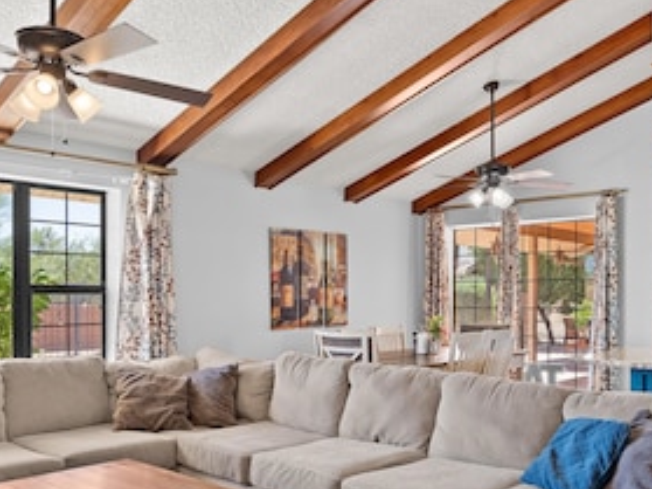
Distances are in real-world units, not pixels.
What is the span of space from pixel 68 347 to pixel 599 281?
201 inches

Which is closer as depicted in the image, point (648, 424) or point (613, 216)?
point (648, 424)

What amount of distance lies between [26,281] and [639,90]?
230 inches

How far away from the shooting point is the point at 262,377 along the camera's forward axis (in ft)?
15.5

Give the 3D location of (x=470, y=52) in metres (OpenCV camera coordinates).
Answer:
(1.05, -1.36, 5.22)

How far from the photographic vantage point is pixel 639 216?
283 inches

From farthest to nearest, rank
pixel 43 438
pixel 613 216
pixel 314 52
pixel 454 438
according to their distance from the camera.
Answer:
pixel 613 216 > pixel 314 52 > pixel 43 438 > pixel 454 438

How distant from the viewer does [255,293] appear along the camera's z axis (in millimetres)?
7065

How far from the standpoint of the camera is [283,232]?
7376 millimetres

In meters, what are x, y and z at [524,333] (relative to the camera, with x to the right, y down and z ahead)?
(2.32, 1.04, 8.16)

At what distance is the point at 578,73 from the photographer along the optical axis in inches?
239

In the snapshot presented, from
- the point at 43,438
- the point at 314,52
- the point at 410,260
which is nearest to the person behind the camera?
the point at 43,438

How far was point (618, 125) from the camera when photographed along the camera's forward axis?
24.3ft

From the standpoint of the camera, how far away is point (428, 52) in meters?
5.42

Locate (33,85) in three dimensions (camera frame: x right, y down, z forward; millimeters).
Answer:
(-1199, -646, 3109)

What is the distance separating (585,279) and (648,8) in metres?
3.14

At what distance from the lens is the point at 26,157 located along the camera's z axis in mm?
5487

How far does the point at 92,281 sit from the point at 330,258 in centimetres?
267

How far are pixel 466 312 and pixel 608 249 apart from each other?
2195 mm

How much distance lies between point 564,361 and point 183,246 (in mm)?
4129

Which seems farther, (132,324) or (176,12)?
(132,324)

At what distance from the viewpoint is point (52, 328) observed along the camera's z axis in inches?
232
